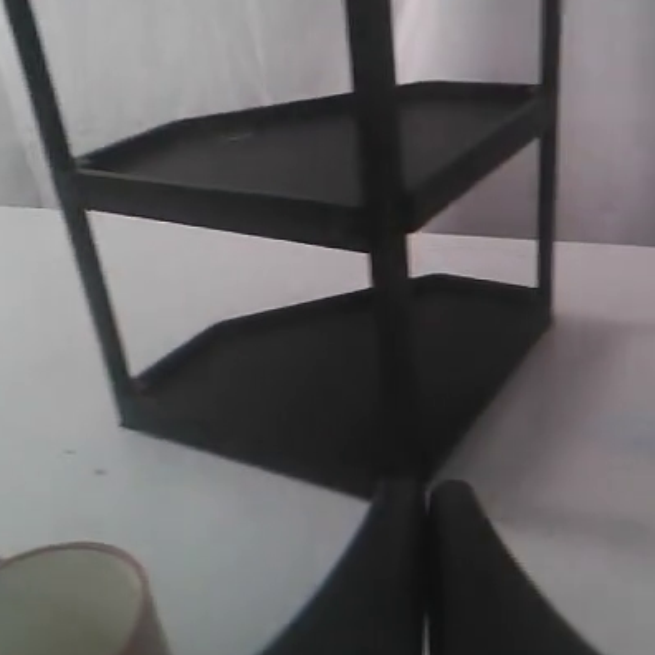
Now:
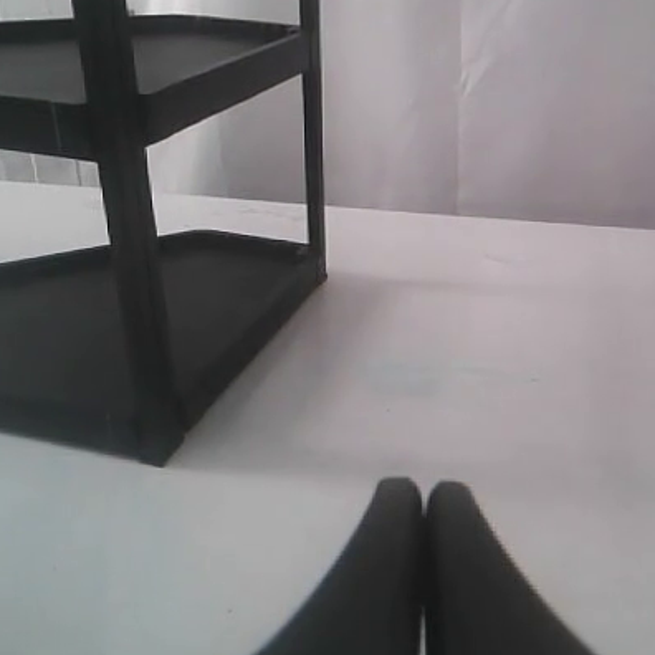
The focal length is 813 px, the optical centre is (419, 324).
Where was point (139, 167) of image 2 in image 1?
[403, 256]
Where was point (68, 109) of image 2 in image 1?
[347, 209]
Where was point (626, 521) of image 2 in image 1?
out of view
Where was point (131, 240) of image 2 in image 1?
[393, 317]
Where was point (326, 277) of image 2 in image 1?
[554, 319]
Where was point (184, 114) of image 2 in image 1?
[440, 200]
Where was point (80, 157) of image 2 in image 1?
[355, 250]
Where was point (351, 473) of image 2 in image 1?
[586, 535]
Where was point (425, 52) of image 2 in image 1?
out of view
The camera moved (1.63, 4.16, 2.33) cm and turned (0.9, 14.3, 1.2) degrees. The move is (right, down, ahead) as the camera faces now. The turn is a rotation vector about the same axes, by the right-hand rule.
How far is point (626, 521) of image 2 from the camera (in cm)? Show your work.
Match in image 1: out of view, so can't triangulate
Depth by eye: about 39.5 cm
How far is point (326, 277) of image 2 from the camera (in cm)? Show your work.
Match in image 1: (554, 319)
Lens distortion: small
Corrected for the turn = (554, 319) rotated by (-0.9, -14.3, -1.2) degrees = (350, 331)
Disparity in y = 331 - 277 = 54 px
Pixels from centre = 331 - 324 = 7 px
Depth = (focal length * move down - pixels from centre * move ahead) / disparity = (813 * 4.16 - 7 * 2.33) / 54 = (3382.08 - 16.31) / 54 = 3365.77 / 54 = 62.3 cm
